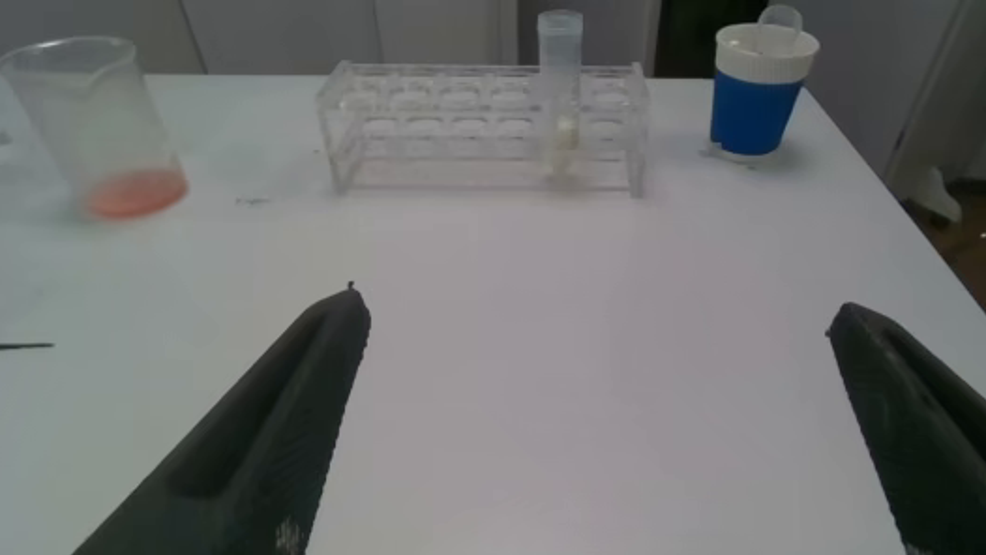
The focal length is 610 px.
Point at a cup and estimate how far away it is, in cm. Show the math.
Position in the image: (767, 49)
Edge pixels: (716, 69), (793, 100)
Size in pixels = √((793 − 716)² + (100 − 69)²) = 83 px
True size ≈ 6.5 cm
Depth = focal length × true size ÷ size in pixels = 610 × 6.5 ÷ 83 = 47.8 cm
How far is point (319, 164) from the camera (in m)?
0.505
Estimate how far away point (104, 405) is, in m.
0.317
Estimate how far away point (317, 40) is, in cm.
129.3
